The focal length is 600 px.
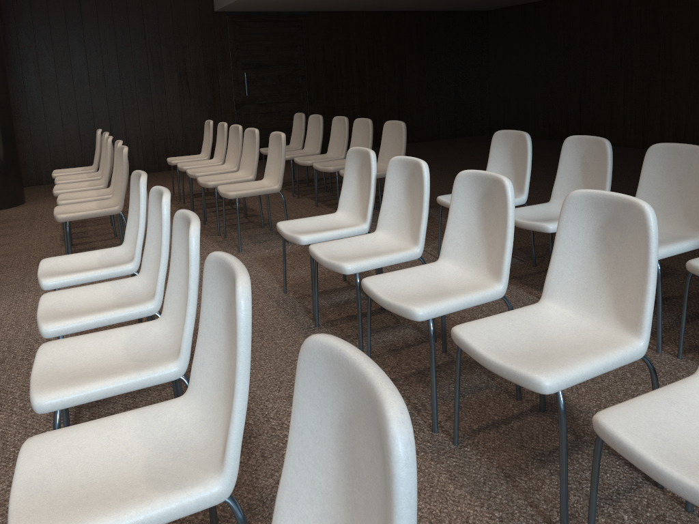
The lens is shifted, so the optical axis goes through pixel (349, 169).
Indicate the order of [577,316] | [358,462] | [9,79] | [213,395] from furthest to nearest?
1. [9,79]
2. [577,316]
3. [213,395]
4. [358,462]

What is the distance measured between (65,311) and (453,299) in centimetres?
154

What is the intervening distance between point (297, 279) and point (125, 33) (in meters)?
6.43

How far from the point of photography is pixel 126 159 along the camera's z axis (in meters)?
4.37

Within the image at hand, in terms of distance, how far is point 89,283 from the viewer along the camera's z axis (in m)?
4.16

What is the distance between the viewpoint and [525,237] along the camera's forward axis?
4698 millimetres

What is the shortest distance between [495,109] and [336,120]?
20.2 ft

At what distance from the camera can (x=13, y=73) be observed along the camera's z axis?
27.5ft

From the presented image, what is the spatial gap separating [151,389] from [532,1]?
383 inches

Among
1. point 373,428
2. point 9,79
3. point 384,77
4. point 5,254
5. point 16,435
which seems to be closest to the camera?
point 373,428

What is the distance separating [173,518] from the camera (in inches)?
49.1

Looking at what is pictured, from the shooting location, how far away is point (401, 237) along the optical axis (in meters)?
3.11

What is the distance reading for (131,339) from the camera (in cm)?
209

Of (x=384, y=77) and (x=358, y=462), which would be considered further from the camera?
(x=384, y=77)

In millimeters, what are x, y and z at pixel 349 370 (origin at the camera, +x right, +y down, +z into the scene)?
(1, 312, 929)

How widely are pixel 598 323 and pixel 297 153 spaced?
5355 mm

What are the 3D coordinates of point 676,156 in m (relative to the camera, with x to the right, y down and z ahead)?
(1.67, -0.07, 3.06)

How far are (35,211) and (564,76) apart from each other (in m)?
8.31

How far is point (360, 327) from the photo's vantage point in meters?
2.76

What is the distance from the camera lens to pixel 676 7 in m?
8.30

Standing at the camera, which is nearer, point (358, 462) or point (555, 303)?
point (358, 462)

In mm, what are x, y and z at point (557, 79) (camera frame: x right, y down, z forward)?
(3620, -1571, 10419)
